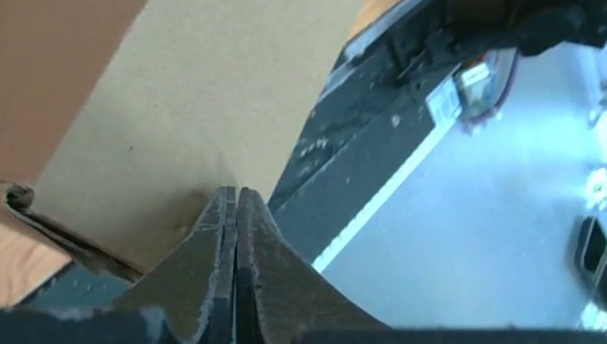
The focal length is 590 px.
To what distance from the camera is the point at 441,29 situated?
0.525 metres

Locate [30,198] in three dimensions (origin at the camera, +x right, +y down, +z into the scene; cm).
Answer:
(-5.7, 0.6, 11.7)

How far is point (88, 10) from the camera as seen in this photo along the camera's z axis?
0.155 meters

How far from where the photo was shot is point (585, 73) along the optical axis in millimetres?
798

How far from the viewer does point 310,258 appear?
1.433 ft

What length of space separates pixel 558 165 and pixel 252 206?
70.1 cm

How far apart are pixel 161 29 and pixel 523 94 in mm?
608

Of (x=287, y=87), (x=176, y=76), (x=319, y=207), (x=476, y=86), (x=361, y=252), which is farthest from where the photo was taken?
(x=476, y=86)

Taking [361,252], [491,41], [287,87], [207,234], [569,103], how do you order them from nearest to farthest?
[207,234]
[287,87]
[361,252]
[491,41]
[569,103]

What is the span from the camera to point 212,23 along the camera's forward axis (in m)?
0.145

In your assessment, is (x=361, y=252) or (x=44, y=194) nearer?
(x=44, y=194)

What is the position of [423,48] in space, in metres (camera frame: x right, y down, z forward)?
(0.102, -0.107, 0.511)

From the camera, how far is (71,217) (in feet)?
0.398

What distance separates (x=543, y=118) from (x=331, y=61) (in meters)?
0.603

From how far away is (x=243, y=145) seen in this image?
15.2cm

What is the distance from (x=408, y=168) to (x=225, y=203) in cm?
40.2

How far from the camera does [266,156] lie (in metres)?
0.158

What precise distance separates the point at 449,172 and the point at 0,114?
1.539 feet

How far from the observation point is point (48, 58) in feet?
0.507

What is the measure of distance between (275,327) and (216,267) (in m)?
0.025

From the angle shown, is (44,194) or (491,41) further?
(491,41)

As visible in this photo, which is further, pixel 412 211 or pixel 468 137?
pixel 468 137

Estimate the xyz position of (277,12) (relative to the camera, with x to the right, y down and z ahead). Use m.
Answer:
(-0.008, -0.044, 0.159)
